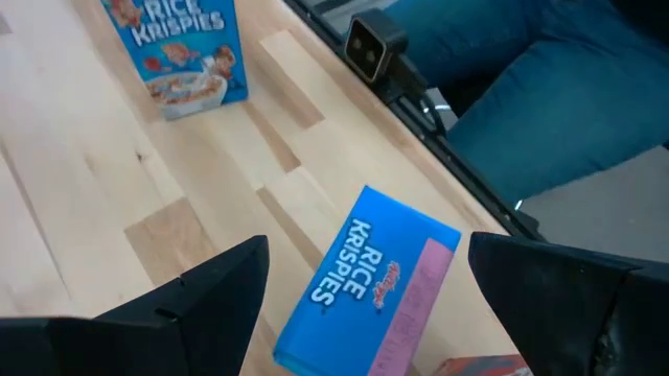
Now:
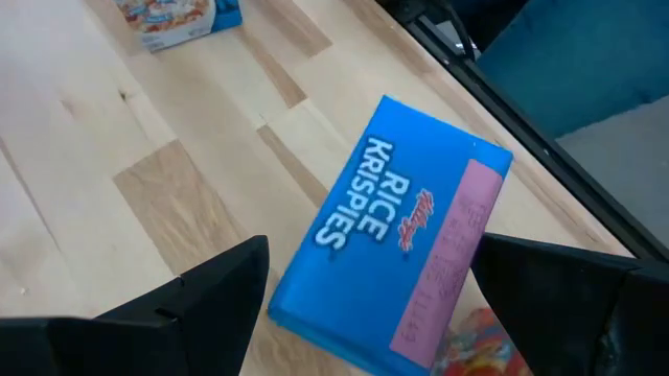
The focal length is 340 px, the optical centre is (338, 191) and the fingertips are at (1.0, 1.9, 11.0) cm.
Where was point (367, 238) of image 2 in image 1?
[350, 297]
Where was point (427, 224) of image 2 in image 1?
[394, 287]
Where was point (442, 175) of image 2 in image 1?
[407, 250]
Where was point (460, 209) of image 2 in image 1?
[420, 277]
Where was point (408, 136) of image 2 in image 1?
[382, 219]
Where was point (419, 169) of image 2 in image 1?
[390, 245]
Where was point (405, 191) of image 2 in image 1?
[379, 262]
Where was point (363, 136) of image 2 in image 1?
[348, 217]
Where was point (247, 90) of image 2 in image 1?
[249, 155]
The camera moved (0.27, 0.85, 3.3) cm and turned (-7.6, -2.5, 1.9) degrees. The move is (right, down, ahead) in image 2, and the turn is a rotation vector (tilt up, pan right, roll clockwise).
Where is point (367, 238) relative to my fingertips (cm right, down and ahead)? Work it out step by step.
Same point in image 1: (350, 297)
Lens distortion: small, but the parallax is too slight for a reliable depth
Depth by eye ≈ 8.8 cm
Right of the camera = (x - centre x) · depth / focal length = (367 - 338) · 8.8 / 340 = 0.8 cm
Down from the camera = (y - centre y) · depth / focal length = (238 - 191) · 8.8 / 340 = 1.2 cm
Offset = (right, down, depth) - fingertips = (0.8, 1.2, 8.8) - (1.0, 1.9, 11.0) = (-0.2, -0.7, -2.2) cm
Between the fingers? maybe
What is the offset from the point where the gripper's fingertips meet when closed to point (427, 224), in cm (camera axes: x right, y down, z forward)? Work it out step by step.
Same point in image 1: (394, 287)
Lens distortion: small
With the camera's turn undone = (394, 287) rotated by (7.6, 2.5, -1.9) degrees = (410, 238)
Shift in x = 410 - 427 = -17 px
Pixels from centre = 410 - 338 = 72 px
Depth = (focal length · move right - pixels from centre · move ahead) / shift = (340 · 0.27 - 72 · 3.3) / (-17) = (91.8 - 237.6) / (-17) = -145.8 / (-17) = 8.6 cm
Right of the camera = (x - centre x) · depth / focal length = (427 - 338) · 8.6 / 340 = 2.3 cm
Down from the camera = (y - centre y) · depth / focal length = (224 - 191) · 8.6 / 340 = 0.8 cm
Offset = (right, down, depth) - fingertips = (2.3, 0.8, 8.6) - (1.0, 1.9, 11.0) = (1.3, -1.1, -2.4) cm
Between the fingers? no
